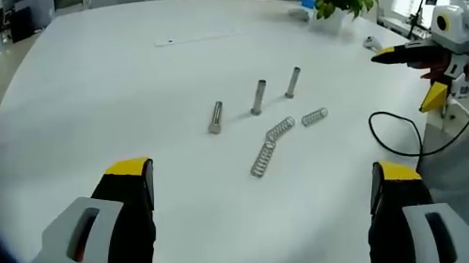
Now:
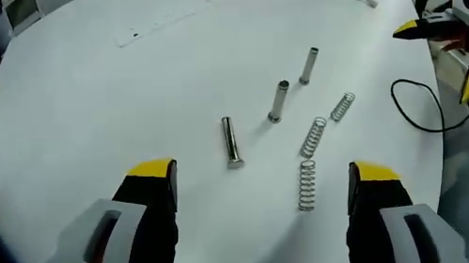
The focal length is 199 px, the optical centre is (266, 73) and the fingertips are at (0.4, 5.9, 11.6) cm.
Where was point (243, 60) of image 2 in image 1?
[247, 74]
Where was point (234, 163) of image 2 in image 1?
[214, 127]
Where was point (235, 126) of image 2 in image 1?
[223, 108]
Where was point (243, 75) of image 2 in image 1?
[243, 83]
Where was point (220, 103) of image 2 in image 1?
[218, 96]
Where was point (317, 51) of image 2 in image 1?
[299, 70]
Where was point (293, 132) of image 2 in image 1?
[266, 124]
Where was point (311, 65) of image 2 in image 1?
[294, 82]
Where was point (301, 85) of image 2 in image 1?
[285, 98]
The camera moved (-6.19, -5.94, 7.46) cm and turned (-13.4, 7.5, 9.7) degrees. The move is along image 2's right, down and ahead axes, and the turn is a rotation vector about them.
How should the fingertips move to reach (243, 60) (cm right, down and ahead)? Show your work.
In image 1: (247, 74)
Lens distortion: small
Corrected for the turn = (247, 74) rotated by (13.4, -7.5, -9.7) degrees = (216, 32)
Disparity in y = 32 - 60 = -28 px
Pixels from centre = 32 - 73 = -41 px
Depth = (focal length · move down - pixels from centre · move ahead) / disparity = (199 · (-5.94) - (-41) · 7.46) / (-28) = (-1182.06 - (-305.86)) / (-28) = -876.2 / (-28) = 31.3 cm
Right of the camera = (x - centre x) · depth / focal length = (243 - 266) · 31.3 / 199 = -3.6 cm
Down from the camera = (y - centre y) · depth / focal length = (60 - 73) · 31.3 / 199 = -2.0 cm
Offset = (right, down, depth) - fingertips = (-3.6, -2.0, 31.3) - (0.4, 5.9, 11.6) = (-4.0, -7.9, 19.7) cm
Would the fingertips close on that exact spot? no
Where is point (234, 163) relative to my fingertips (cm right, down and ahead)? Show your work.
In image 1: (214, 127)
Lens distortion: small
Corrected for the turn = (214, 127) rotated by (13.4, -7.5, -9.7) degrees = (194, 91)
Disparity in y = 91 - 163 = -72 px
Pixels from centre = 91 - 73 = 18 px
Depth = (focal length · move down - pixels from centre · move ahead) / disparity = (199 · (-5.94) - 18 · 7.46) / (-72) = (-1182.06 - 134.28) / (-72) = -1316.34 / (-72) = 18.3 cm
Right of the camera ≈ -3.2 cm
Down from the camera ≈ 9.2 cm
Offset = (right, down, depth) - fingertips = (-3.2, 9.2, 18.3) - (0.4, 5.9, 11.6) = (-3.6, 3.3, 6.7) cm
Would the fingertips close on that exact spot? no
